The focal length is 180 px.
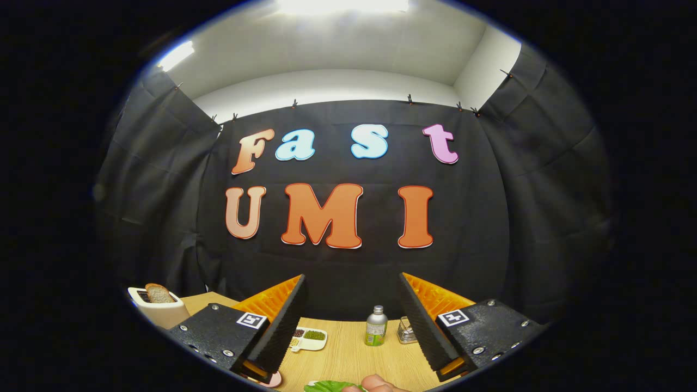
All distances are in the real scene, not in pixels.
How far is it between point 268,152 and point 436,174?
3.325 feet

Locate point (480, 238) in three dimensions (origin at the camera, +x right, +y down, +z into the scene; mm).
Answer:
(647, 210, 732)

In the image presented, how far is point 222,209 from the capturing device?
93.1cm

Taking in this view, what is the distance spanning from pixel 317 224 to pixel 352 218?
0.16 m

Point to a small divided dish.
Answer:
[309, 337]

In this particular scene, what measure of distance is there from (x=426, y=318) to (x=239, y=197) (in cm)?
110.9

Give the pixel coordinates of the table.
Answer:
[348, 354]

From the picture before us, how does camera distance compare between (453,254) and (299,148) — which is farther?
(299,148)

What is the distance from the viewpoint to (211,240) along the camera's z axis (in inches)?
34.80

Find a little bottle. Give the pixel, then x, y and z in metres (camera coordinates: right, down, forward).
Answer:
(375,326), at (0.063, 0.398, 0.381)

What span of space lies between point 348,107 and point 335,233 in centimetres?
100.0

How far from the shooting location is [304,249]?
2.532 ft

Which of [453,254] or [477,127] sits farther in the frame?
[477,127]

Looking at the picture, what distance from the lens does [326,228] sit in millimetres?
791

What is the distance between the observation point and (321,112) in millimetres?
1102

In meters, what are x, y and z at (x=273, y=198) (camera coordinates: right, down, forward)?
(-0.420, -0.027, 0.871)

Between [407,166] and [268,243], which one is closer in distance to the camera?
[268,243]

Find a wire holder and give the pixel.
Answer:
[405,330]

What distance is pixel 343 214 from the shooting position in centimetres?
80.2

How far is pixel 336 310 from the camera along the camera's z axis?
0.67 m

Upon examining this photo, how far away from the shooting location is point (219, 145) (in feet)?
3.59
